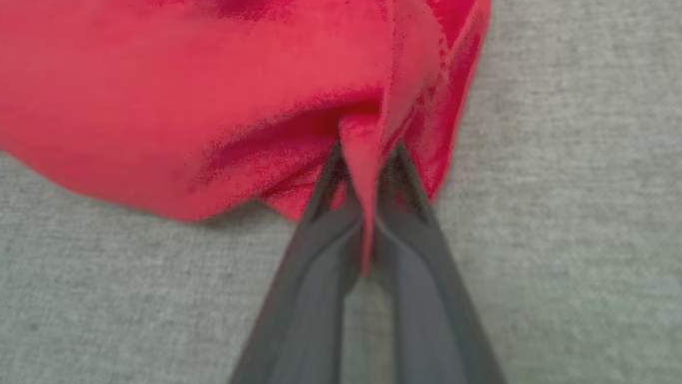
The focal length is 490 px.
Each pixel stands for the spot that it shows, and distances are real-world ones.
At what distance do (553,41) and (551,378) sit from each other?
0.07 meters

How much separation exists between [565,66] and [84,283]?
12.3 centimetres

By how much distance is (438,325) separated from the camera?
65 mm

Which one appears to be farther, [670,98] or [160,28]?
[160,28]

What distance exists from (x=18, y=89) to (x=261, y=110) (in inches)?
2.96

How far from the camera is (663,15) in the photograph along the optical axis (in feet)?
0.34

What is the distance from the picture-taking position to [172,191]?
11.3 cm

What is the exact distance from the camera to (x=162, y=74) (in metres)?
0.12

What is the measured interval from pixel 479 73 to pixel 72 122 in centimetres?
9.9

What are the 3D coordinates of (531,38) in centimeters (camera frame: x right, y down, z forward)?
(4.6, -3.7, 11.1)

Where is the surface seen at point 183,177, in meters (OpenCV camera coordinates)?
(-0.035, -0.004, 0.111)

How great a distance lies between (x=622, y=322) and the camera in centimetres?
8.5

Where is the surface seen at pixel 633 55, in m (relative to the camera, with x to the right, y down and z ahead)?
(0.066, -0.031, 0.102)

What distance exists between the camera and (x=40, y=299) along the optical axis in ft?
0.40

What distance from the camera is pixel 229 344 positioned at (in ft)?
0.34

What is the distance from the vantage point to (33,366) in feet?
0.38

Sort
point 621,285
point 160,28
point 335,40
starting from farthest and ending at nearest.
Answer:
point 160,28 → point 335,40 → point 621,285

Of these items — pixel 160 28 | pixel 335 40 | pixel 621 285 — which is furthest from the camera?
pixel 160 28

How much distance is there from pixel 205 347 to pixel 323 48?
0.07 metres

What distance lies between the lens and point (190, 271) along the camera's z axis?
0.11 meters

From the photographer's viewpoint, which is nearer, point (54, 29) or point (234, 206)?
point (234, 206)

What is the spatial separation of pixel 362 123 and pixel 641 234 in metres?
0.06

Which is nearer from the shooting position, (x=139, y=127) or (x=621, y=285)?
(x=621, y=285)
